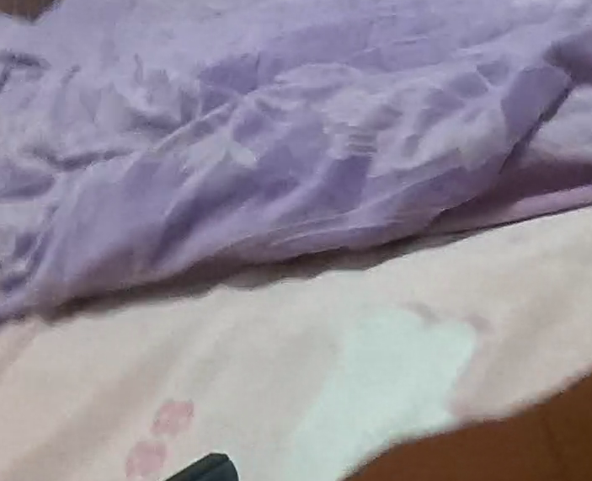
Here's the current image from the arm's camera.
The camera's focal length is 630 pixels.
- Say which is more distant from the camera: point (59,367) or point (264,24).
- Point (264,24).
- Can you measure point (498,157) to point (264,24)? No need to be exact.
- 36 centimetres.
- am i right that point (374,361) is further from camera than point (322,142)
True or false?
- False.
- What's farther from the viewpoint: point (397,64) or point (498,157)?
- Point (397,64).
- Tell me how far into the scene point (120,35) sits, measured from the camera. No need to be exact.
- 107 centimetres.
